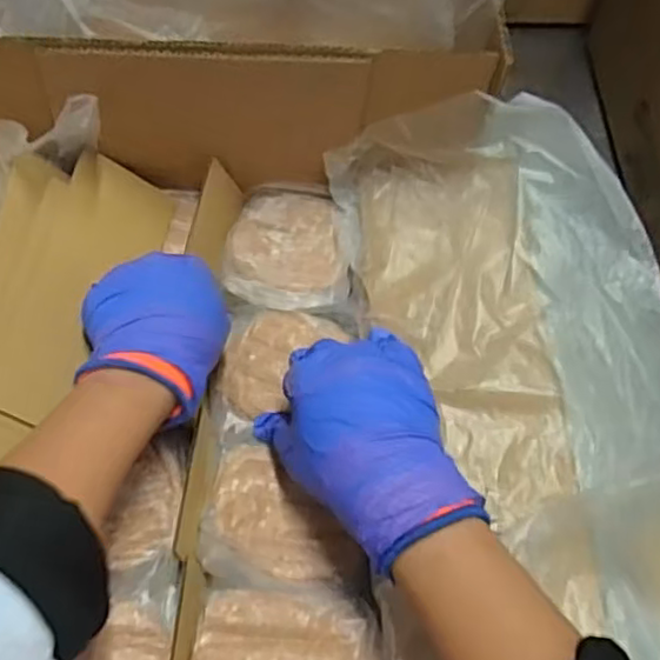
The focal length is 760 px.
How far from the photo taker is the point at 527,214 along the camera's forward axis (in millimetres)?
502

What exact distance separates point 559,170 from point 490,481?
0.207 meters

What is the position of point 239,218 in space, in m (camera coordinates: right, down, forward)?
(-0.068, -0.082, 0.552)

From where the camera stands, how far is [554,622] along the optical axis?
33.6 cm

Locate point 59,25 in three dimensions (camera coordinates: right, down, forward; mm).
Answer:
(-191, -214, 522)

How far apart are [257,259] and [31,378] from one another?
0.578ft

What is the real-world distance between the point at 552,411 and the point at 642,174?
0.904 feet

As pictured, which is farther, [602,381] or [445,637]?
[602,381]

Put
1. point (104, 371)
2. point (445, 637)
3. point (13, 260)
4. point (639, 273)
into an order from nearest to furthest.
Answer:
point (445, 637)
point (104, 371)
point (13, 260)
point (639, 273)

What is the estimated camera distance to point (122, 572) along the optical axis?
41.8 cm

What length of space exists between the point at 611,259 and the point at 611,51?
0.272 meters

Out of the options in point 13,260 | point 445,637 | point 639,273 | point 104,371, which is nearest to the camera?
point 445,637

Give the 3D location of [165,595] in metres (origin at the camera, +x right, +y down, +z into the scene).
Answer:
(-0.094, 0.150, 0.418)

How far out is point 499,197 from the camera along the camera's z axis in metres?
0.512

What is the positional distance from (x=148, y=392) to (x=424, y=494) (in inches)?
5.79

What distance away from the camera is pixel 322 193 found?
0.558 m

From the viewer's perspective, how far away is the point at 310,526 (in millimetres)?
444

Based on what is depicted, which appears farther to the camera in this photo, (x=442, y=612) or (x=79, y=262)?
(x=79, y=262)

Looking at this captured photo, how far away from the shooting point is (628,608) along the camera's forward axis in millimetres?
401

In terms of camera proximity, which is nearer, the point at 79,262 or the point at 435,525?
the point at 435,525

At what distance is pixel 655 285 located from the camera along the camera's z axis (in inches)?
19.54

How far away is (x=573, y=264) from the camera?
493mm

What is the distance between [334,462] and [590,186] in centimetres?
25.4
